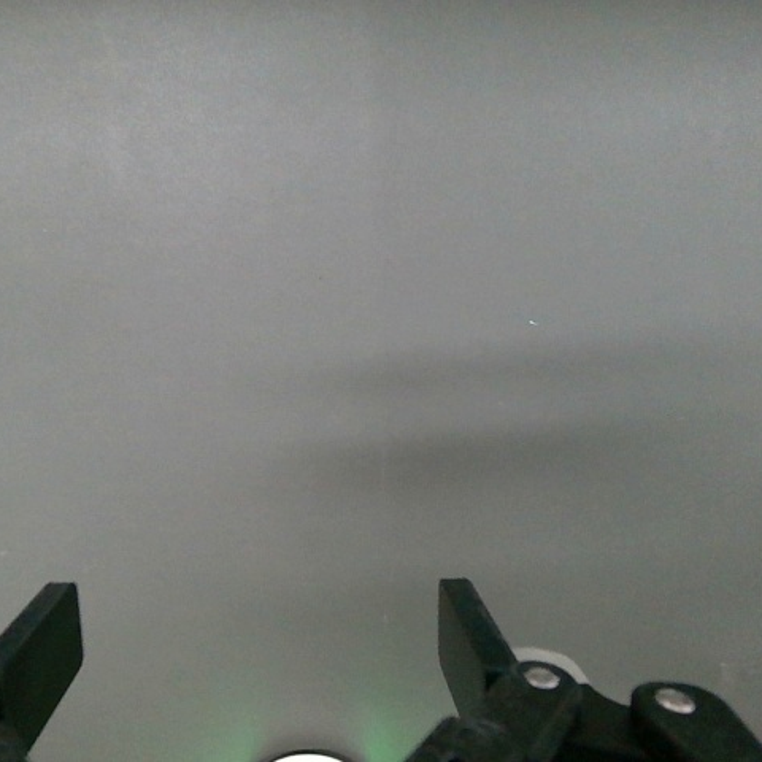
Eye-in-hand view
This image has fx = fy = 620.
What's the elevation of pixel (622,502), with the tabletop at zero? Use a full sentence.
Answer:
Pixel (622,502) is 0 cm above the tabletop.
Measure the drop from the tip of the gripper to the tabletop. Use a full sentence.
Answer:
To bring its tips level with the tabletop, the hand must descend 40 cm.
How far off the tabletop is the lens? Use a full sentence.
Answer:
The lens's height over the tabletop is 55 cm.
